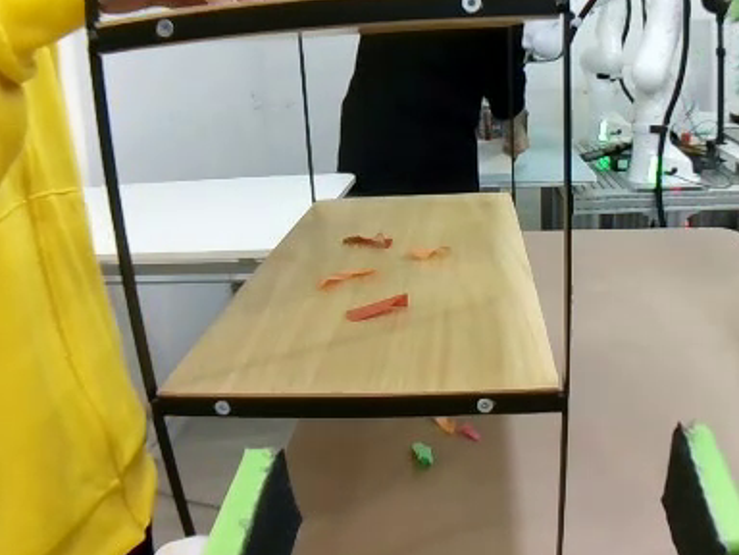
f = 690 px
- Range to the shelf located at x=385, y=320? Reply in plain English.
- The shelf located at x=385, y=320 is at a depth of 39.9 centimeters.
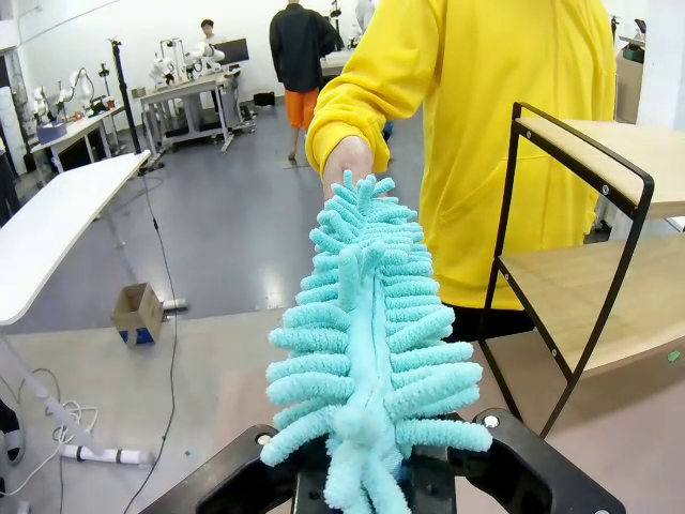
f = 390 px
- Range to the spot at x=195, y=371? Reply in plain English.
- The spot at x=195, y=371 is at a depth of 165.4 centimeters.
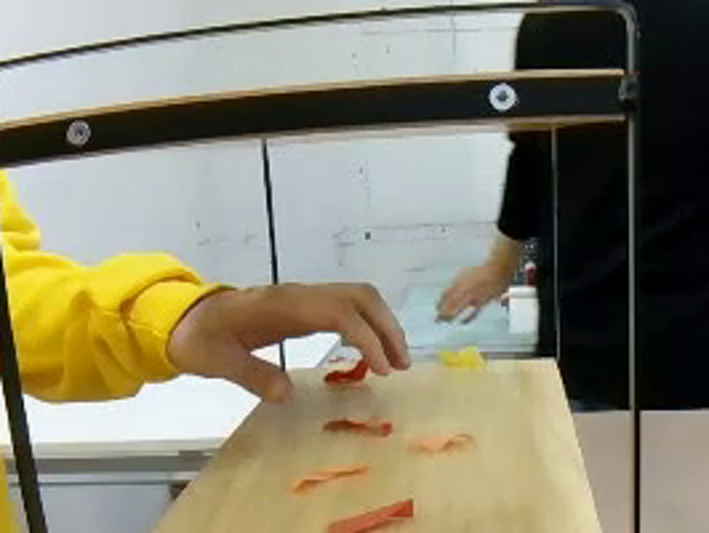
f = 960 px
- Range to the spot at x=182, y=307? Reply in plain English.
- The spot at x=182, y=307 is at a depth of 63.4 centimeters.
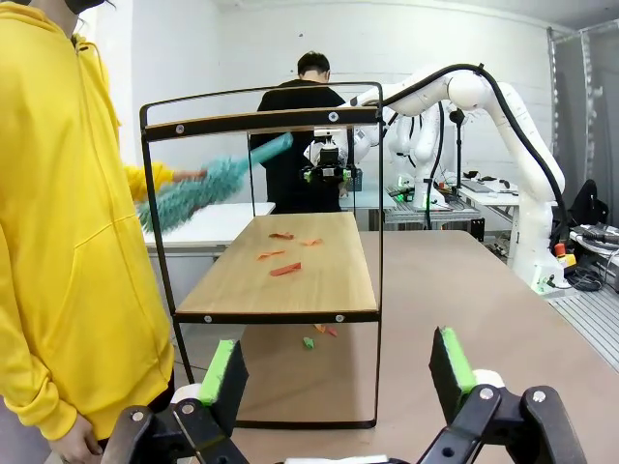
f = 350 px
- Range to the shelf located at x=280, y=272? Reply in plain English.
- The shelf located at x=280, y=272 is at a depth of 40.5 centimeters.
